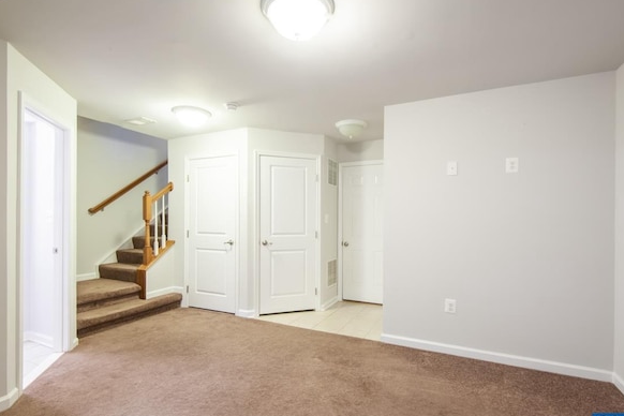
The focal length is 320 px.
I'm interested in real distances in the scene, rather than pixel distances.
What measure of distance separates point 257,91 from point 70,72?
138 centimetres

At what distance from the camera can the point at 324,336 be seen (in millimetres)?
3217

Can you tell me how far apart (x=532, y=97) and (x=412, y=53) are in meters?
1.21

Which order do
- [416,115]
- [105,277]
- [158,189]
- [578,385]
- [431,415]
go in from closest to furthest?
[431,415], [578,385], [416,115], [105,277], [158,189]

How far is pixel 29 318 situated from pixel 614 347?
4.92 metres

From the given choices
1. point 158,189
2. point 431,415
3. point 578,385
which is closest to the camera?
point 431,415

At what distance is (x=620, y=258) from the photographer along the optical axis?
222 centimetres

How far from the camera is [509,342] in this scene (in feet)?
8.42

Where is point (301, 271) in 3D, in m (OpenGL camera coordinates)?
(-0.13, -0.83, -4.08)

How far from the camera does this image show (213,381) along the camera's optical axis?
2290mm

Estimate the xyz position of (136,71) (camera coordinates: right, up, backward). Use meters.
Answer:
(-1.29, 1.00, -2.35)

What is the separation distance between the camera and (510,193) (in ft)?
8.50

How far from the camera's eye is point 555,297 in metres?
2.43

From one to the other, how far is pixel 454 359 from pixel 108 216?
4652mm

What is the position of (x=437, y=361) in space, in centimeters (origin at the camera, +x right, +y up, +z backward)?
(106, -129, -262)

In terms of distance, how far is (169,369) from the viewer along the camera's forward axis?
8.12 feet

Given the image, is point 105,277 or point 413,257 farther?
point 105,277

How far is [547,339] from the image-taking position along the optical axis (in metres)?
2.45

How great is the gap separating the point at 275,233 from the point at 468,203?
87.9 inches

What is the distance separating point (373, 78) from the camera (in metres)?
2.46

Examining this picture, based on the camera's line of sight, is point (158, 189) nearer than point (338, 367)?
No

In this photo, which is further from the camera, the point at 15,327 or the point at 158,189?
the point at 158,189

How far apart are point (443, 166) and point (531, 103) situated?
0.80m
